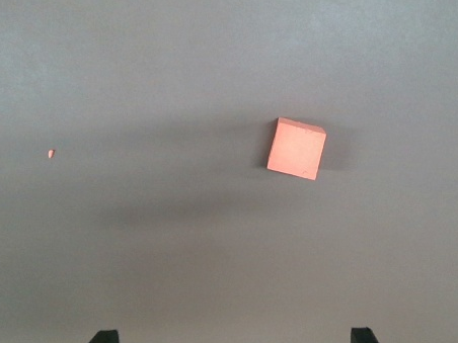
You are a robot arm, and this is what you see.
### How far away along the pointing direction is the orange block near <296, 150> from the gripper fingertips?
roughly 32.5cm

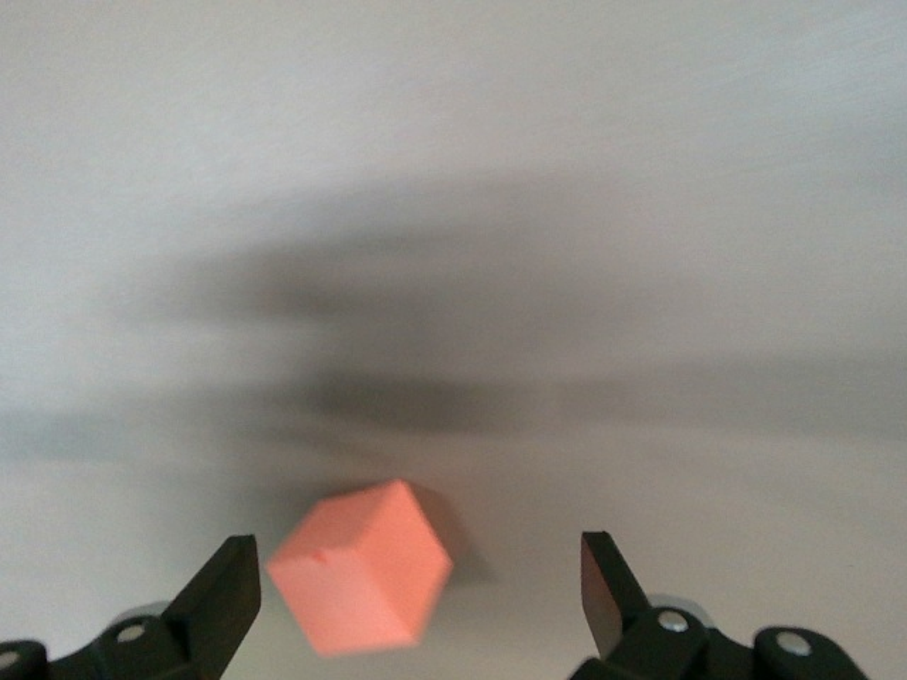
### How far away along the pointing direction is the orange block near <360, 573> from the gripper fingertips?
roughly 7.3cm

